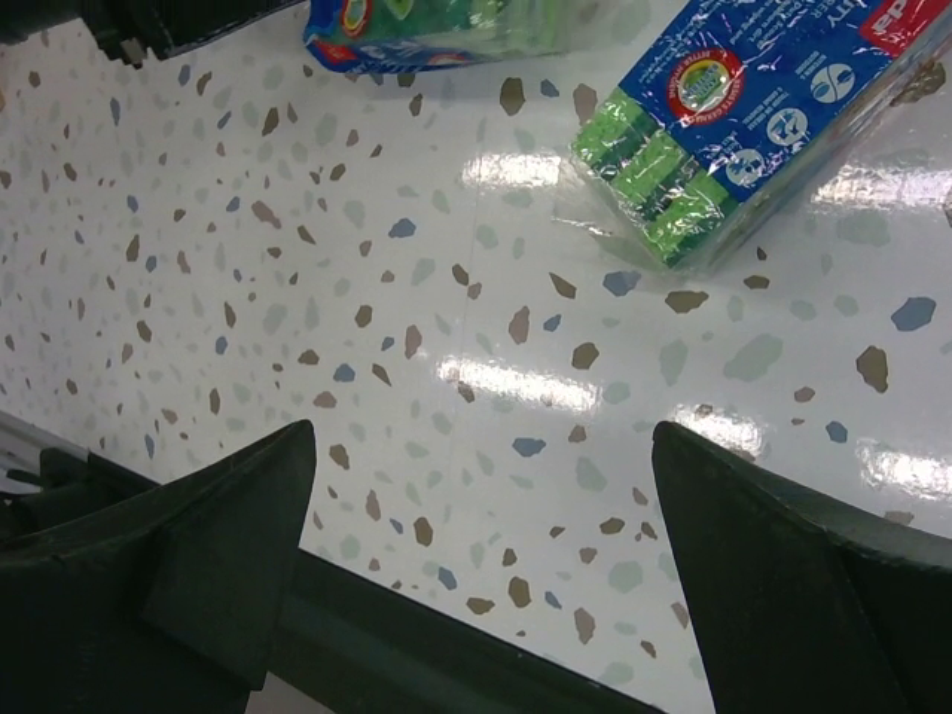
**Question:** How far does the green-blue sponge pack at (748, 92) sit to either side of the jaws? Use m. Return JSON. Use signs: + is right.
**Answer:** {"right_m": 0.086}

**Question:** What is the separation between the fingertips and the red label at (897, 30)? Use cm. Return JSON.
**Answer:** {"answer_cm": 16.7}

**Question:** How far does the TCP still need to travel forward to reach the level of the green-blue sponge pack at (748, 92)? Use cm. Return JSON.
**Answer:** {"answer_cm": 10.6}

